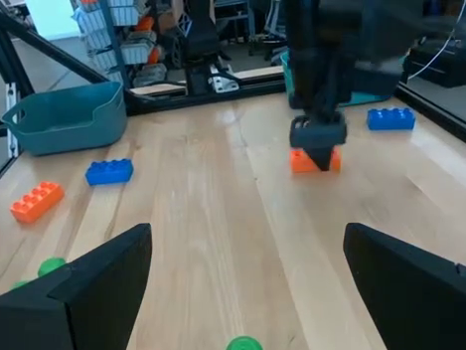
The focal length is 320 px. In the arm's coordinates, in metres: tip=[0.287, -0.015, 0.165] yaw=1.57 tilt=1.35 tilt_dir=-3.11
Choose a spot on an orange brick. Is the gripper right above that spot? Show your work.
Orange brick: at (29, 209)
Spot straight below the gripper: below the picture
Offset right in the picture ≈ -0.276 m
Offset up in the picture ≈ 0.244 m
Picture right, in the arm's axes = (cos(yaw), sin(yaw)) = (cos(1.57), sin(1.57)) = (0.001, 1.000)
Picture up, in the arm's axes = (-sin(yaw), cos(yaw)) = (-1.000, 0.001)
Move = offset right × picture right + offset up × picture up = -0.276 × (0.001, 1.000) + 0.244 × (-1.000, 0.001) = (-0.244, -0.276) m
New position = tip + move = (0.287, -0.015) + (-0.244, -0.276) = (0.043, -0.291) m
Length of the move = √((-0.244)² + (-0.276)²) = 0.368 m
Lined up (within 0.02 m)? 0.368 ≥ 0.02, so no
